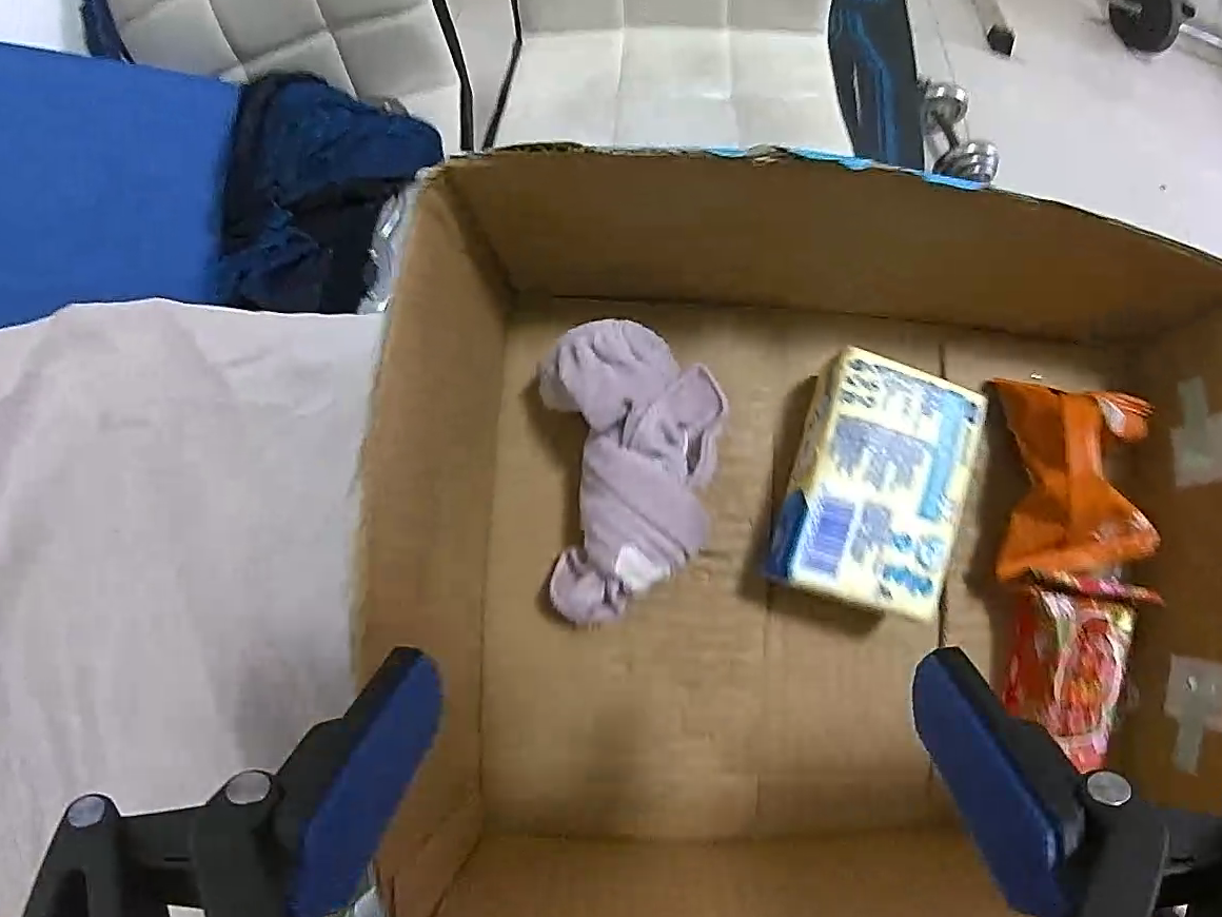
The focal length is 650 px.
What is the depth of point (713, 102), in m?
0.65
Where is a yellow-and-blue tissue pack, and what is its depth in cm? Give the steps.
Location: (881, 483)
Edges: (845, 602), (916, 369)
Apparent span = sqrt((916 - 845)^2 + (602 - 369)^2) = 244 px
Real span ≈ 8.8 cm
Depth = focal length * real span / apparent span = 650 * 8.8 / 244 = 23.4 cm
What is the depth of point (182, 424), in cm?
25.0
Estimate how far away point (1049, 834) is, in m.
0.06
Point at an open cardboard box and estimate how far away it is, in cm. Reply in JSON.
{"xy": [775, 261], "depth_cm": 22.9}
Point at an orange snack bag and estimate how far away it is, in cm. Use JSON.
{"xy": [1070, 483], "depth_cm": 21.8}
